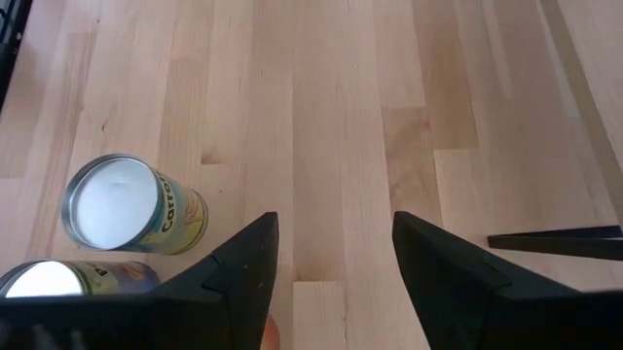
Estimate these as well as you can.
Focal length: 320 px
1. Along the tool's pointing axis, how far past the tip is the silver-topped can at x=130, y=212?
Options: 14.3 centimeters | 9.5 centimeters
9.5 centimeters
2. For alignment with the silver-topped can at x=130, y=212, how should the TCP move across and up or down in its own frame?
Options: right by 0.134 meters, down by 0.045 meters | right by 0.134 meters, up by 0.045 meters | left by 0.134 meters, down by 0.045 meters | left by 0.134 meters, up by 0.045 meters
left by 0.134 meters, down by 0.045 meters
